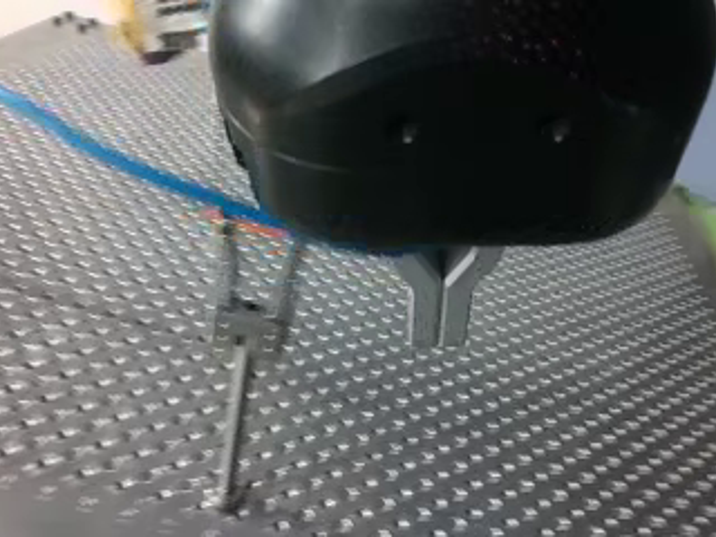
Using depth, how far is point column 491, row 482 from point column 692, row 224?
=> 53.6 centimetres
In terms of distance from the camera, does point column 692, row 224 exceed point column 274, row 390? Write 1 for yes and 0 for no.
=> 1
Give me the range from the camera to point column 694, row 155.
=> 96.5 centimetres
